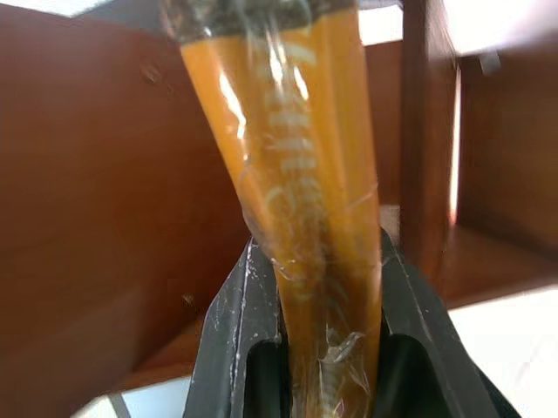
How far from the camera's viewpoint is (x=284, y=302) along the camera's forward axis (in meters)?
0.063

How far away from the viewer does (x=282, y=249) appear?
0.199 feet

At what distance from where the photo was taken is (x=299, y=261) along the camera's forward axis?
0.061m

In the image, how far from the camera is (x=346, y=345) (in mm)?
62

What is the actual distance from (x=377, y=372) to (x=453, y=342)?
15mm

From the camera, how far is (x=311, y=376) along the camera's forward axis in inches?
2.53

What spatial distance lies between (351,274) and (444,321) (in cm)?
2.0

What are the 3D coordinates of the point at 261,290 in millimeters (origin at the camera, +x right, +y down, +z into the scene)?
(-3, 15, 66)

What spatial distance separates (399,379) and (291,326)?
0.85 inches

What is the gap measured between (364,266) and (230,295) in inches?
1.06

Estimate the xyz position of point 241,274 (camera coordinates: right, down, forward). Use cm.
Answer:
(-0.8, 1.3, 7.2)

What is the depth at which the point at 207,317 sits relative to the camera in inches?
2.62

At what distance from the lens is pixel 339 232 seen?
5.9cm

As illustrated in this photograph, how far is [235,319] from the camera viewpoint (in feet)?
0.207

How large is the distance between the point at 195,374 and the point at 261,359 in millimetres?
12

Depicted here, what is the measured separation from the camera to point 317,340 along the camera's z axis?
6.3 cm

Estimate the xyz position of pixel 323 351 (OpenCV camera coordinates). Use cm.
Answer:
(0.8, 2.6, 6.3)
